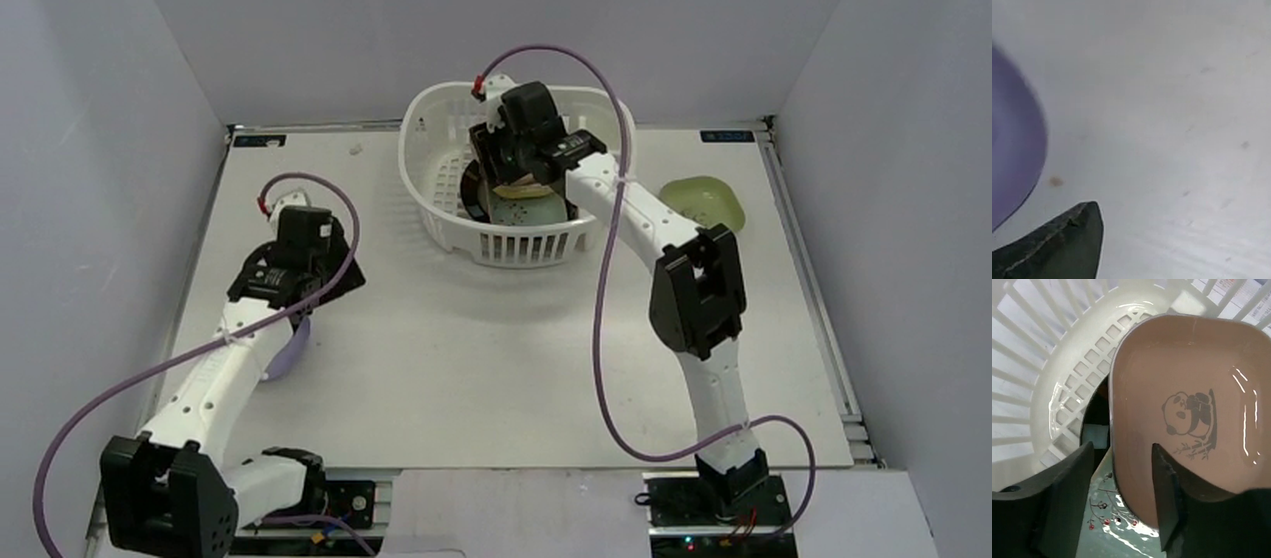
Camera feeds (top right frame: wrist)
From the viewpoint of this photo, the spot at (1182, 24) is 26.7 cm away.
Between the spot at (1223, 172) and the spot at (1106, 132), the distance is 6.9 cm.
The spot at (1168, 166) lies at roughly 27.6 cm from the camera.
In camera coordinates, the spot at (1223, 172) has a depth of 27.6 cm.
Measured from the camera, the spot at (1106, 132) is 27.5 cm away.
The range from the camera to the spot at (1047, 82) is 27.2 cm.
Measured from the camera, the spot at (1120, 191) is 27.8 cm away.
